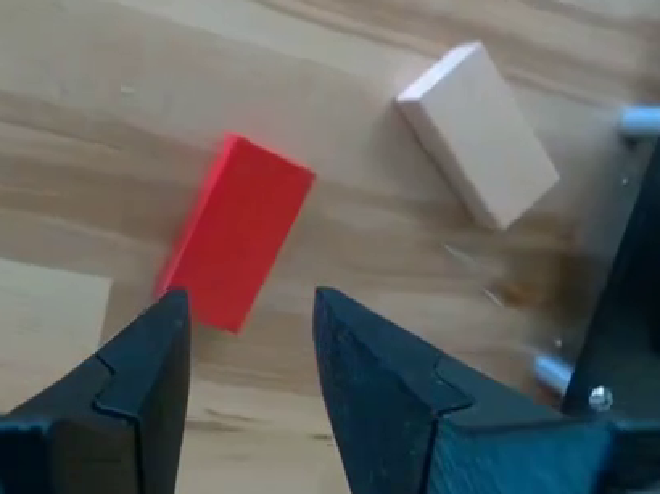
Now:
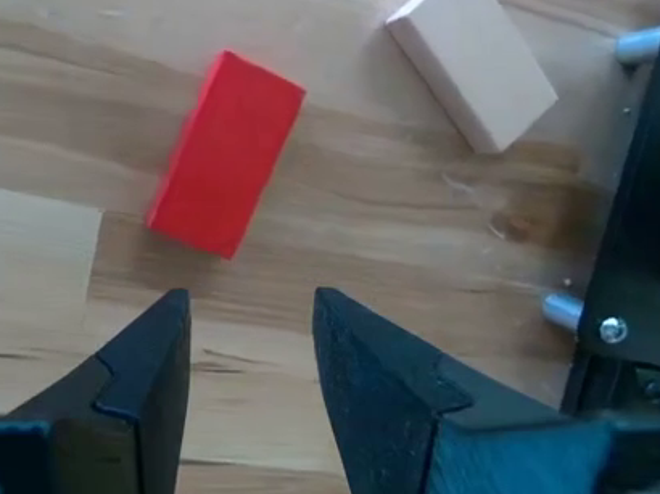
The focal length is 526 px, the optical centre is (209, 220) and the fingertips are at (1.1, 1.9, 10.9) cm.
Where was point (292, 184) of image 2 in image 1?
[298, 254]
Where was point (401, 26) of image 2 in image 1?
[412, 108]
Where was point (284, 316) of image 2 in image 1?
[283, 378]
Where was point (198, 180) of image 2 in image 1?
[209, 256]
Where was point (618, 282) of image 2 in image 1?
[610, 349]
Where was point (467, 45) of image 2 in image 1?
[474, 128]
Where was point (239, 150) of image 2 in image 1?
[248, 231]
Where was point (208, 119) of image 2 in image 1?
[220, 200]
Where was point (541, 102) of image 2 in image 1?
[543, 184]
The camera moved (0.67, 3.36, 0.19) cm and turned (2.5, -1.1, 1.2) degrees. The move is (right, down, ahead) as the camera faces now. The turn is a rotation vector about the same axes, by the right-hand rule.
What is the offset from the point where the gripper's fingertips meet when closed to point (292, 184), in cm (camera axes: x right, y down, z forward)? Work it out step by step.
In image 1: (298, 254)
Lens distortion: small
With the camera's turn undone = (298, 254) rotated by (-2.5, 1.1, -1.2) degrees = (310, 275)
Parallax in y = 275 - 184 = 91 px
Pixels from centre = 275 - 220 = 55 px
Depth = (focal length * move down - pixels from centre * move ahead) / parallax = (526 * 3.36 - 55 * 0.19) / 91 = (1767.36 - 10.45) / 91 = 1756.91 / 91 = 19.3 cm
Right of the camera = (x - centre x) * depth / focal length = (292 - 209) * 19.3 / 526 = 3.0 cm
Down from the camera = (y - centre y) * depth / focal length = (184 - 220) * 19.3 / 526 = -1.3 cm
From the fingertips = (right, down, depth) - fingertips = (3.0, -1.3, 19.3) - (1.1, 1.9, 10.9) = (1.9, -3.2, 8.4) cm
Would closing now pinch that exact spot? no
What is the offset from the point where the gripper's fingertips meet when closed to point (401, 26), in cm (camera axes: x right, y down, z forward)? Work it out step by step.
In image 1: (412, 108)
Lens distortion: small
With the camera's turn undone = (412, 108) rotated by (-2.5, 1.1, -1.2) degrees = (420, 127)
Parallax in y = 127 - 26 = 101 px
Pixels from centre = 127 - 220 = -93 px
Depth = (focal length * move down - pixels from centre * move ahead) / parallax = (526 * 3.36 - (-93) * 0.19) / 101 = (1767.36 - (-17.67)) / 101 = 1785.03 / 101 = 17.7 cm
Right of the camera = (x - centre x) * depth / focal length = (401 - 209) * 17.7 / 526 = 6.5 cm
Down from the camera = (y - centre y) * depth / focal length = (26 - 220) * 17.7 / 526 = -6.5 cm
From the fingertips = (right, down, depth) - fingertips = (6.5, -6.5, 17.7) - (1.1, 1.9, 10.9) = (5.4, -8.4, 6.8) cm
Would closing now pinch that exact spot? no
